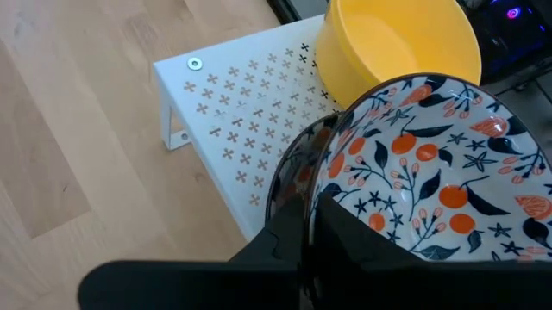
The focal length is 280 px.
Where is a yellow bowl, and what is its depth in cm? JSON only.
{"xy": [397, 43], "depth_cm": 23.5}
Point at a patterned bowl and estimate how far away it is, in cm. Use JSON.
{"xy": [440, 180], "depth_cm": 14.3}
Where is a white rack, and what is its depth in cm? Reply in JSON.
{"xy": [250, 112], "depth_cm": 18.1}
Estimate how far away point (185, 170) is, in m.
0.29
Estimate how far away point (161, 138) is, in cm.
29.1
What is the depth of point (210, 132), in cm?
16.8
